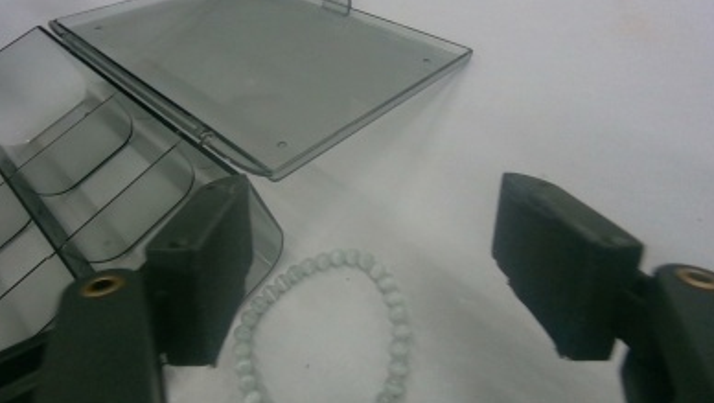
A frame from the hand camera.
Say the depth of the spot at [240, 262].
A) 2 inches B) 4 inches
B
Distance from the spot at [199, 354] to the spot at [370, 102]?
A) 6 inches B) 2 inches C) 3 inches D) 10 inches
A
Quick one: depth of the spot at [282, 26]?
A) 9 inches B) 4 inches C) 6 inches D) 2 inches
A
the spot at [199, 354] vs the spot at [398, 212], which is further away
A) the spot at [199, 354] B) the spot at [398, 212]
B
